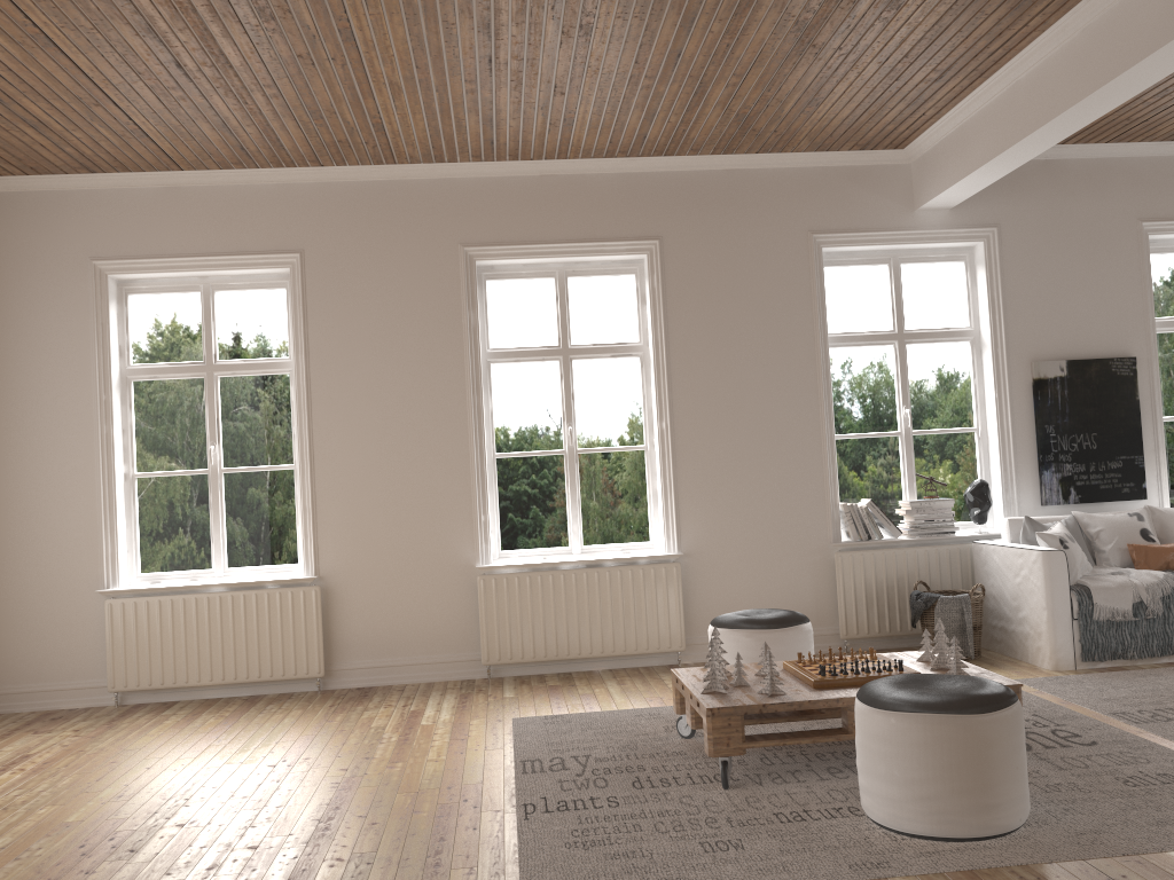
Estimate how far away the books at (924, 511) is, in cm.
641.1
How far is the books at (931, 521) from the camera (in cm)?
639.4
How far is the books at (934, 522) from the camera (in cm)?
638.8
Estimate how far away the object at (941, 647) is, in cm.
412.4
